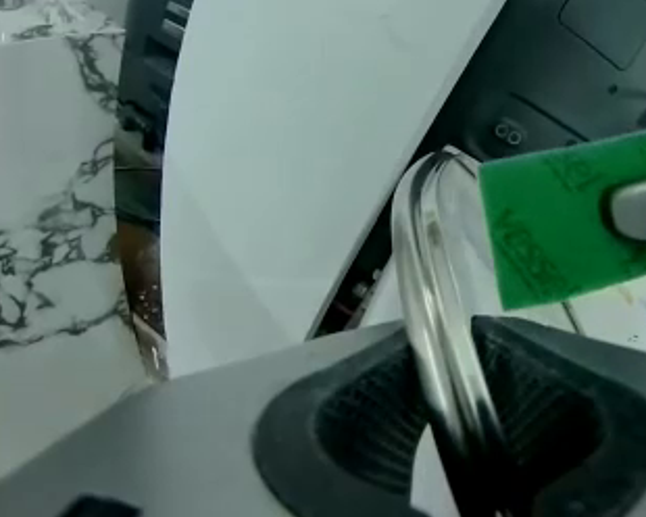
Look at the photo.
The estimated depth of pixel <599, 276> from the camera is 10.3 centimeters.
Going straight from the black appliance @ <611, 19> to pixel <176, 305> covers 75.7 centimeters.
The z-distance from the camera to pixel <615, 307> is 29.0 centimeters.
